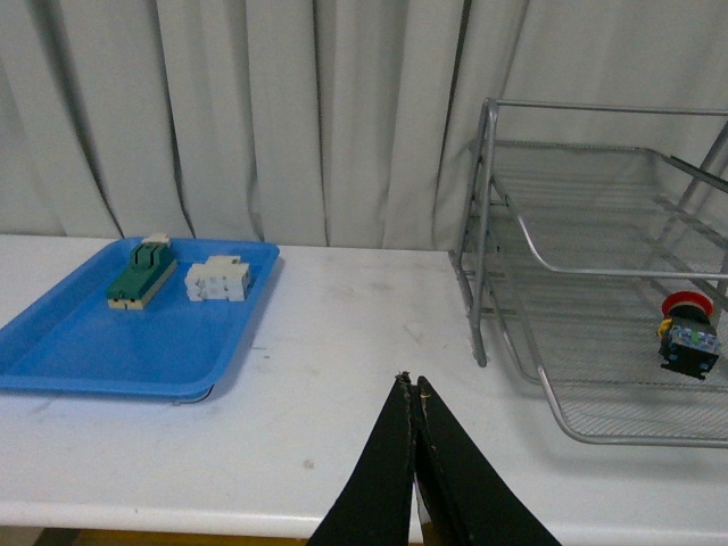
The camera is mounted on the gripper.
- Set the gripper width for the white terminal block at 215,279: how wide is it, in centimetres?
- 8.3 cm, roughly.
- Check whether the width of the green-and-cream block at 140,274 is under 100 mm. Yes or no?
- Yes
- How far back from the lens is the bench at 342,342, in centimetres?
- The depth is 54.1 cm.
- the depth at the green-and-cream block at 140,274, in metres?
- Roughly 0.609 m.
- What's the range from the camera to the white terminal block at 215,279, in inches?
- The depth is 23.6 in.
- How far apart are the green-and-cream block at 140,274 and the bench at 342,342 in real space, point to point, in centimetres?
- The distance is about 29.6 cm.
